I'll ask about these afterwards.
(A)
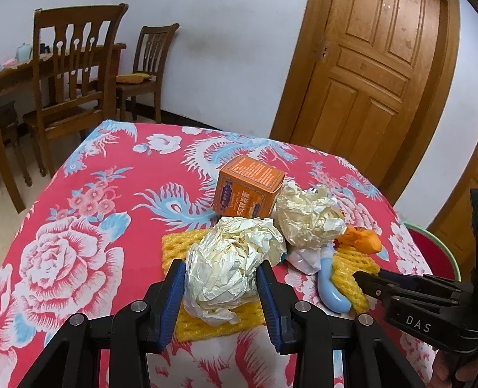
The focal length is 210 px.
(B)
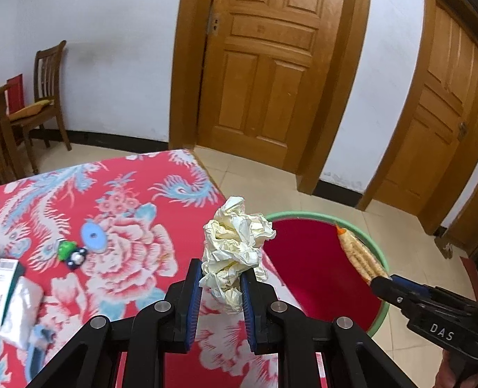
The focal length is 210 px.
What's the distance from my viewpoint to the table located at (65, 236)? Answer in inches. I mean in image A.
6

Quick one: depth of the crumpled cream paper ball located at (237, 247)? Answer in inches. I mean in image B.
4

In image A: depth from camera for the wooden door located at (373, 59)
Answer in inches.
40

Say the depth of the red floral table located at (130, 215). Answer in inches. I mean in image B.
10

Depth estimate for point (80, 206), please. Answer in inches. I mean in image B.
9

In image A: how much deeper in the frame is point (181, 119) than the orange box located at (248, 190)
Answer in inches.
60

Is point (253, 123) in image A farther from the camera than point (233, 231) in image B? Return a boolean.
true

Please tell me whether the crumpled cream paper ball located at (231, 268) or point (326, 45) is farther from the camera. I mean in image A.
point (326, 45)

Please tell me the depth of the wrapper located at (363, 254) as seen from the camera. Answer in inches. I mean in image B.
7

